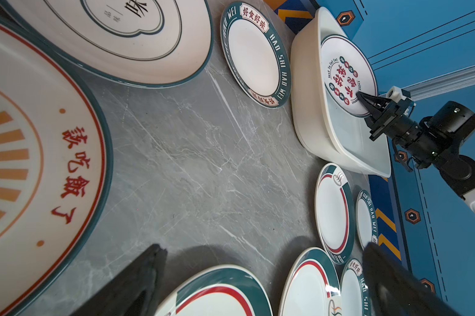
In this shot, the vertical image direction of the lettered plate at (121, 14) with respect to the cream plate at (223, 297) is up.
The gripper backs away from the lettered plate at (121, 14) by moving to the right.
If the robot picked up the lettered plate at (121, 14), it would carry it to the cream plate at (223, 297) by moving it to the right in the frame.
